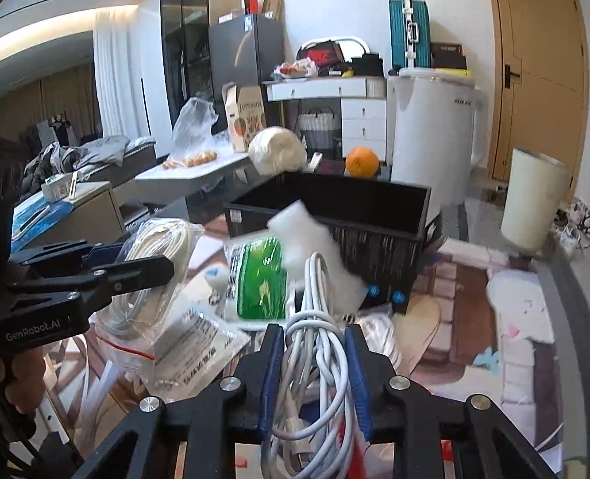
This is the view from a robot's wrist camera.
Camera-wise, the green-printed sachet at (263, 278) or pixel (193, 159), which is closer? The green-printed sachet at (263, 278)
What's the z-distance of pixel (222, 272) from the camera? Roughly 22.5 cm
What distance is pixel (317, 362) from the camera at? Roughly 10.0 cm
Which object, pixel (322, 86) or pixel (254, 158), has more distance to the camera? Pixel (322, 86)
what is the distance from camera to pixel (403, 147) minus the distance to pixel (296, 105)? Roughly -201.7 cm
